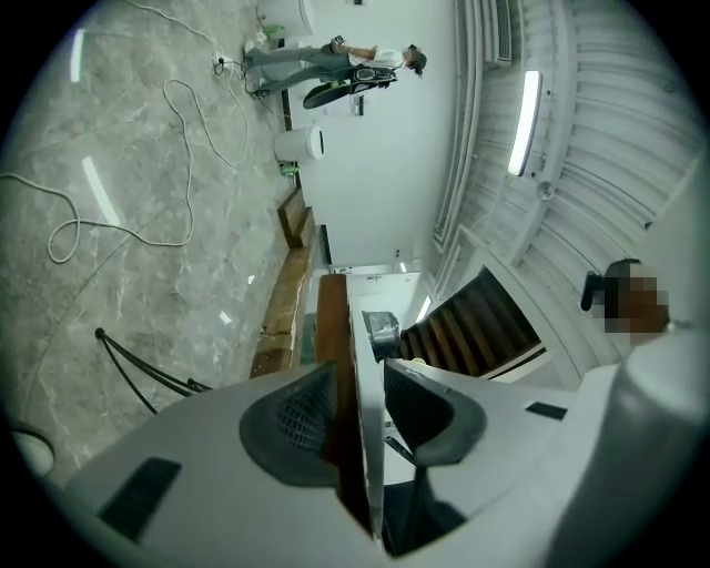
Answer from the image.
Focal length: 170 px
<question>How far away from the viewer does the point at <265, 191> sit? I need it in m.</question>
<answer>1.41 metres</answer>
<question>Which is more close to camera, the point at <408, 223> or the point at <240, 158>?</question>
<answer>The point at <240, 158></answer>
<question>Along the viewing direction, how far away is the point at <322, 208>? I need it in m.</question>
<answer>2.70 metres</answer>
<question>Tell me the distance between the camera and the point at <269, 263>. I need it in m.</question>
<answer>1.49 metres</answer>
